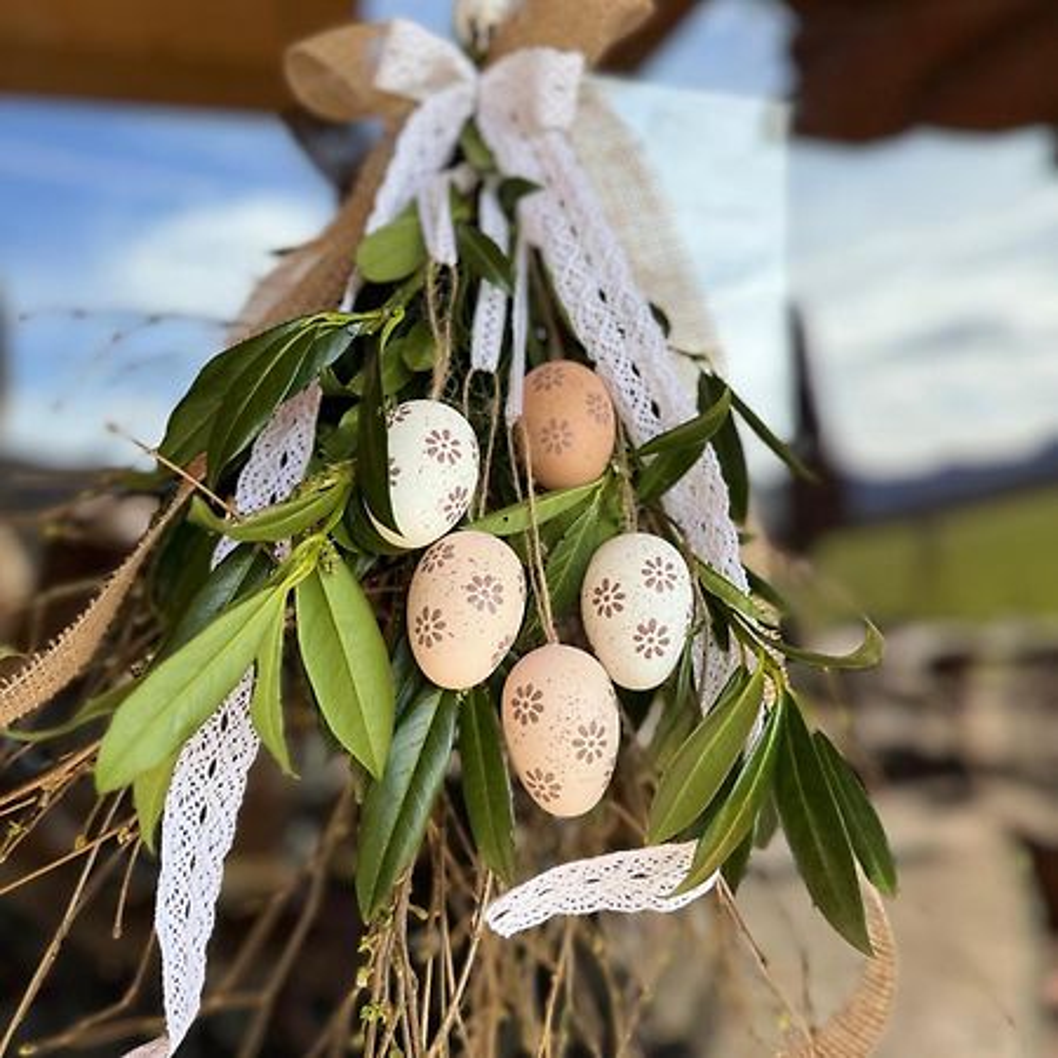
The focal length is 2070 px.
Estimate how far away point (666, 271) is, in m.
0.928
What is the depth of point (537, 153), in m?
0.861
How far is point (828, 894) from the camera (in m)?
0.671
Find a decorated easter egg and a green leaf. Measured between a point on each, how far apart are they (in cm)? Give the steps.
Decorated easter egg: pixel (560, 727), depth ≈ 66.2 cm
Green leaf: pixel (819, 833), depth ≈ 67.7 cm
Gap across the image ≈ 9.2 cm
Depth gap = 67.7 - 66.2 = 1.5 cm
Distance = √(gap across the image² + depth gap²) = √(9.2² + 1.5²) = 9.3 cm
